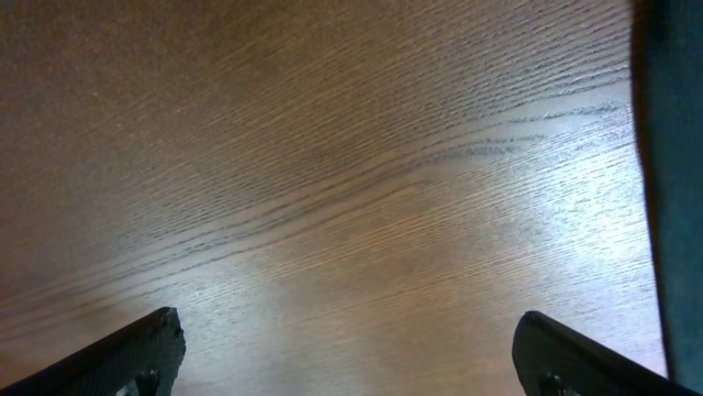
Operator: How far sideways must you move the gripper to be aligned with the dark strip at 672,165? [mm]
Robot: From here, 168 mm right.
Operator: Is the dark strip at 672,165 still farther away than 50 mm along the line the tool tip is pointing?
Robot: Yes
